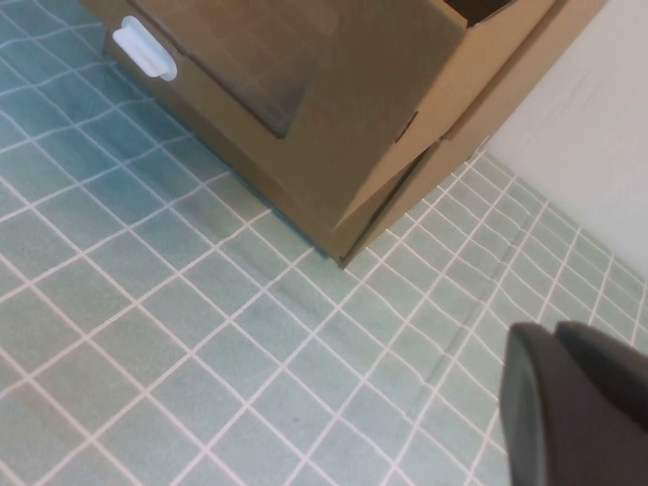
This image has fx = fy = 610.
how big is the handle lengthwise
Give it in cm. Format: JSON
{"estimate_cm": 4}
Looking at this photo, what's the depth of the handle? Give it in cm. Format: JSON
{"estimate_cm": 30}
